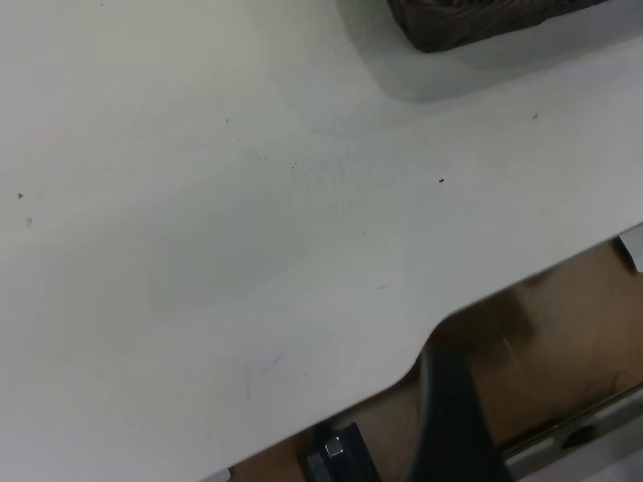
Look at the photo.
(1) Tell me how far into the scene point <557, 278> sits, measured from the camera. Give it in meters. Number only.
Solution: 1.332
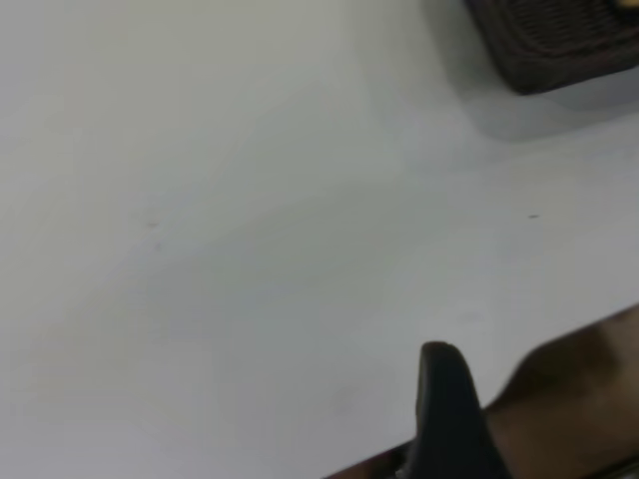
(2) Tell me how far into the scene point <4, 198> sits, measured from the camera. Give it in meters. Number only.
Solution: 0.520
